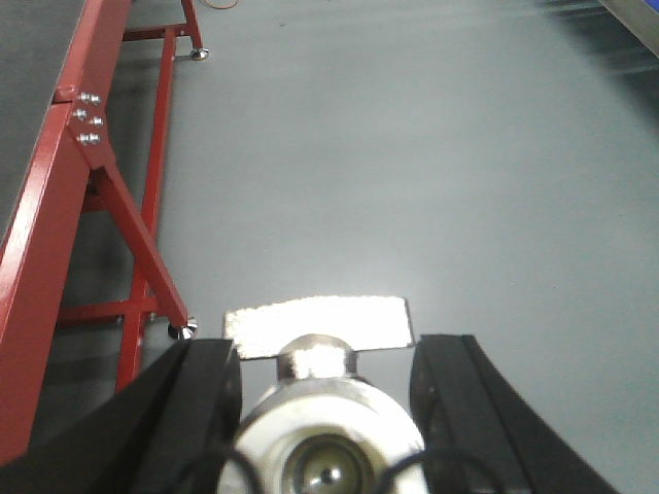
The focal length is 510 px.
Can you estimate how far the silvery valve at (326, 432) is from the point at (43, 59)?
0.84 m
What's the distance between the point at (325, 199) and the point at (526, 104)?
0.84 m
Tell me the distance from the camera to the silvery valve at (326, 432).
0.11 m
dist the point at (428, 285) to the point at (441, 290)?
0.04 m
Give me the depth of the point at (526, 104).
1.84 m
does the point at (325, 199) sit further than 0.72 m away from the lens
yes
